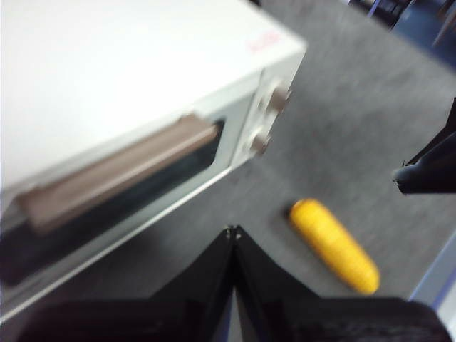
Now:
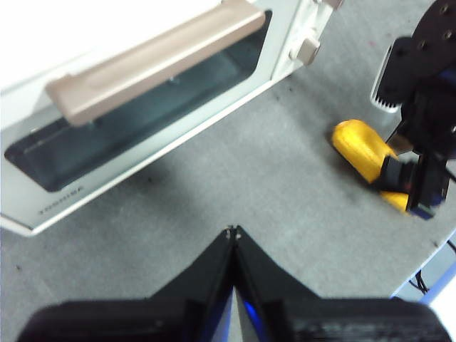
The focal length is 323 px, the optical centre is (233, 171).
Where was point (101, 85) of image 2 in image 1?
[68, 197]
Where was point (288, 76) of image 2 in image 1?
[244, 164]
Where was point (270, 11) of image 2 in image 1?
[222, 121]
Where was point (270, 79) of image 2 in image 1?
[229, 166]
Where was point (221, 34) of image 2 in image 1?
[178, 147]
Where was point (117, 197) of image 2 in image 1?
[75, 288]
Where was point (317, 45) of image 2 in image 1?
[267, 139]
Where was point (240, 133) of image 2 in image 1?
[201, 217]
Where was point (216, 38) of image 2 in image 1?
[174, 150]
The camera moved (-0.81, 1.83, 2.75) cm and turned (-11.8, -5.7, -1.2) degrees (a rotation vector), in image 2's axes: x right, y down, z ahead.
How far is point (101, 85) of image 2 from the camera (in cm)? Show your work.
Match in image 1: (68, 197)
Lens distortion: small
Corrected for the turn = (68, 197) rotated by (11.8, 5.7, 1.2) degrees = (106, 127)
Parallax in y = 127 - 85 = 42 px
Pixels from centre = 127 - 171 = -44 px
Depth = (focal length · move down - pixels from centre · move ahead) / parallax = (323 · 1.83 - (-44) · 2.75) / 42 = (591.09 - (-121)) / 42 = 712.09 / 42 = 17.0 cm
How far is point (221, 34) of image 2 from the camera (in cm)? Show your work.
Match in image 1: (178, 147)
Lens distortion: small
Corrected for the turn = (178, 147) rotated by (11.8, 5.7, 1.2) degrees = (211, 78)
Parallax in y = 78 - 34 = 44 px
Pixels from centre = 78 - 171 = -93 px
Depth = (focal length · move down - pixels from centre · move ahead) / parallax = (323 · 1.83 - (-93) · 2.75) / 44 = (591.09 - (-255.75)) / 44 = 846.84 / 44 = 19.2 cm
